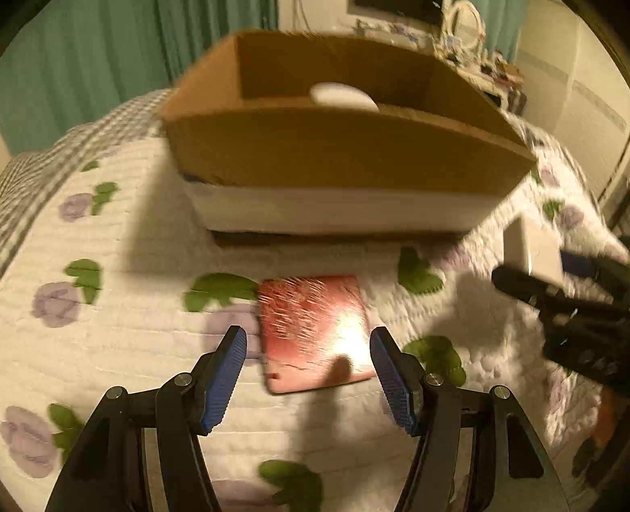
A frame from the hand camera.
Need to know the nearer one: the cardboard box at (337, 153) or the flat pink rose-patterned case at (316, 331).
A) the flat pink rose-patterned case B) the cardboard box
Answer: B)
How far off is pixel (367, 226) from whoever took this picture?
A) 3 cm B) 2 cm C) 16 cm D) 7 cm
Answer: C)
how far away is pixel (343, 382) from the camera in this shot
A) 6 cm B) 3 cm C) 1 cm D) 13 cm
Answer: D)
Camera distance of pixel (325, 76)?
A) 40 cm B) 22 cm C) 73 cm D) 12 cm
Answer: B)
